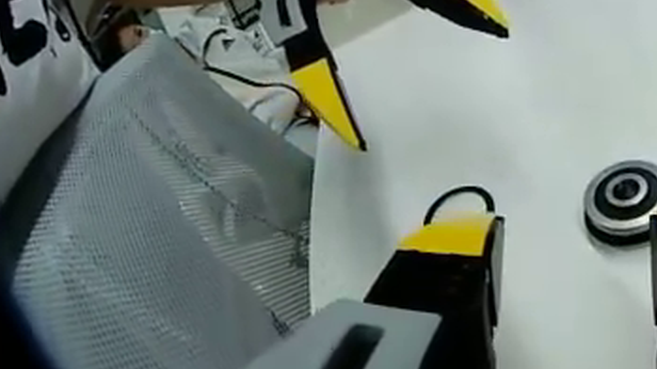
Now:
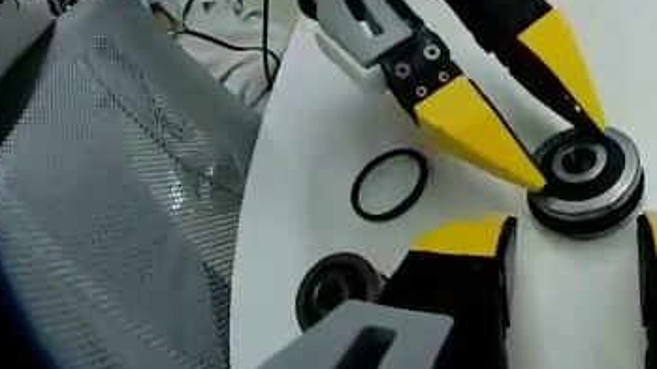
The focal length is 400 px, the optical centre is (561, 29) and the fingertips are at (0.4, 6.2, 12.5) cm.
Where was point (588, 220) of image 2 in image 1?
[631, 233]
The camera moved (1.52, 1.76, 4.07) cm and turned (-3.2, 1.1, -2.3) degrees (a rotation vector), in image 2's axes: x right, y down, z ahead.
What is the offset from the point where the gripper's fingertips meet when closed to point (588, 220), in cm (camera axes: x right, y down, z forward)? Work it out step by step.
Match in image 1: (631, 233)
Lens distortion: too large to triangulate
Depth by eye ≈ 12.2 cm
Right of the camera ≈ 0.9 cm
Down from the camera ≈ 6.3 cm
Offset = (right, down, depth) − fingertips = (0.9, 6.3, 12.2) − (0.4, 6.2, 12.5) = (0.5, 0.1, -0.3) cm
Between the fingers? yes
